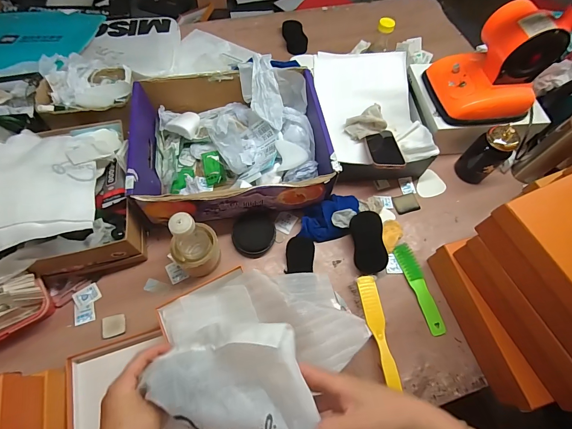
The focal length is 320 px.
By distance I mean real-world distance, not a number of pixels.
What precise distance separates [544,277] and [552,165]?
489 mm

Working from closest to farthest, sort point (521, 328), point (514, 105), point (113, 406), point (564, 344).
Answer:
point (113, 406), point (564, 344), point (521, 328), point (514, 105)

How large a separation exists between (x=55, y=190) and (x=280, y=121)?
18.03 inches

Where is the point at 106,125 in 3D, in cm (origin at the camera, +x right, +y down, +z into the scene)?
(-40.1, -20.1, 70.8)

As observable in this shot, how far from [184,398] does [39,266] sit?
1.427ft

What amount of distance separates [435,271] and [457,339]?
13.6cm

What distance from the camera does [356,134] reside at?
75.8cm

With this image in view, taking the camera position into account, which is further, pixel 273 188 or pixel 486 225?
pixel 273 188

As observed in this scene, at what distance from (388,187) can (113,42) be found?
2.914 ft

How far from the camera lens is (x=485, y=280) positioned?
57.0cm

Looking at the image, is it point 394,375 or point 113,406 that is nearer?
point 113,406

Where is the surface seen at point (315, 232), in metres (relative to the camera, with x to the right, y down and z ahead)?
(0.065, 0.037, 0.708)

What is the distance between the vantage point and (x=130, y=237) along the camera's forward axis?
604 mm

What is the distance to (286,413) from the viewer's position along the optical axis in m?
0.336

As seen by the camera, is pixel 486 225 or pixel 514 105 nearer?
pixel 486 225

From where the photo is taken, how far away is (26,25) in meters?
0.921

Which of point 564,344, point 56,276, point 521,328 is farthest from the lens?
point 56,276

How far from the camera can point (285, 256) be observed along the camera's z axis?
2.311 ft

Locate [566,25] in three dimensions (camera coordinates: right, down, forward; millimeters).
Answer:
(540, -366, 597)

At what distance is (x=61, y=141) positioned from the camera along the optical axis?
64.8 centimetres

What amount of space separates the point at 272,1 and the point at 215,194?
204.9cm

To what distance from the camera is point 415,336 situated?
646 millimetres

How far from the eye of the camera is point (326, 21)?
104.8 centimetres
